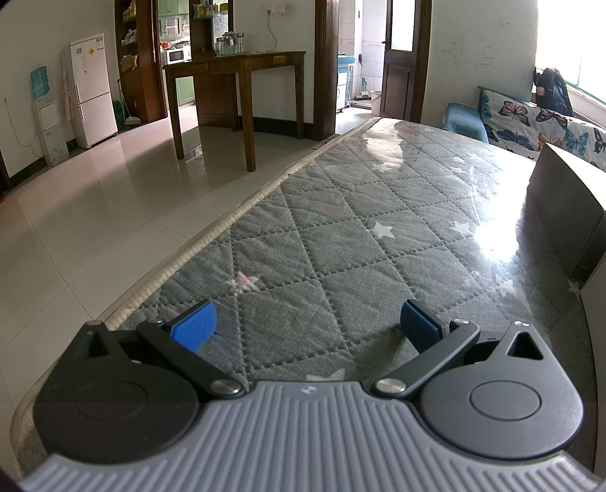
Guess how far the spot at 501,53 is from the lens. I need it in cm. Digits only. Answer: 136.1
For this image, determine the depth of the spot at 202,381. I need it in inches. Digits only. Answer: 2.5
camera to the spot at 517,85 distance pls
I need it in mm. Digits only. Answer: 1424
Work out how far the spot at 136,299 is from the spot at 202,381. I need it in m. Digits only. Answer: 0.129
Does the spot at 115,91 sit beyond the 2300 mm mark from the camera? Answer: Yes.
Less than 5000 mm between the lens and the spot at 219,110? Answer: Yes.
